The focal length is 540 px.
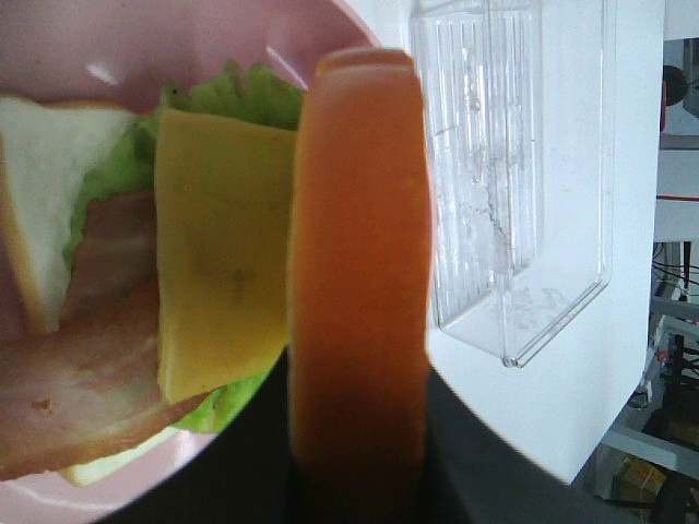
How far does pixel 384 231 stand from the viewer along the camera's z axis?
0.072m

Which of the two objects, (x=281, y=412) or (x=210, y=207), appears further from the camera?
(x=210, y=207)

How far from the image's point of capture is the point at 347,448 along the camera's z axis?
74mm

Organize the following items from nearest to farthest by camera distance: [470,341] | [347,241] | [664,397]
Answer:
[347,241] → [470,341] → [664,397]

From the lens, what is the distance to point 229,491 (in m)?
0.066

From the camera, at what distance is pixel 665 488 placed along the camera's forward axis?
2583 mm

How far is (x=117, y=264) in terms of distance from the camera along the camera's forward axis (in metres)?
0.137

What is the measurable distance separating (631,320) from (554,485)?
621 millimetres

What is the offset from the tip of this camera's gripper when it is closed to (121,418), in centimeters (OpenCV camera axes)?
(-6.0, 1.6, 2.3)

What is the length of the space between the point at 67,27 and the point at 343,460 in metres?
0.137

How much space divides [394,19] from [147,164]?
0.157 meters

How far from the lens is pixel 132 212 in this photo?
0.141m

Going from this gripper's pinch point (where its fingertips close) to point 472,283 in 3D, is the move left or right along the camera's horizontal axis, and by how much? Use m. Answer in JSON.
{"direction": "right", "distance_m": 0.075}

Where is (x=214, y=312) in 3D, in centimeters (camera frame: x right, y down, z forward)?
(-3.7, 2.1, 15.1)

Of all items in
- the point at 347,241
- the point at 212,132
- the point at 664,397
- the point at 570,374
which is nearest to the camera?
the point at 347,241

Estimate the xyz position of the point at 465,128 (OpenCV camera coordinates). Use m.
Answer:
(0.066, -0.062, 0.302)

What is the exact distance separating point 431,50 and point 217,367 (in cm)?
19.6

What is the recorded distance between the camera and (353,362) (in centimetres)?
7.3

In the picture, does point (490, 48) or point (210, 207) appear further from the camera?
point (490, 48)

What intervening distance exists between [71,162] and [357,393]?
0.102 metres

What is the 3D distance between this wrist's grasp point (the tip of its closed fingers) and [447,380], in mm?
228

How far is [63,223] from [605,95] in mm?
333

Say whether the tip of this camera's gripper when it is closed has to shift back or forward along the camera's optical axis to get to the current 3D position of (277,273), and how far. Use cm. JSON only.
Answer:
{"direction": "forward", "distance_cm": 4.6}

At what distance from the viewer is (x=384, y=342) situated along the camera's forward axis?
2.87 inches

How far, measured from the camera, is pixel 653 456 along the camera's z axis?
1867 mm

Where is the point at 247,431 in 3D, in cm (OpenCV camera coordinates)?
(-1.5, 2.9, 8.1)

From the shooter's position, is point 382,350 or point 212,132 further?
point 212,132
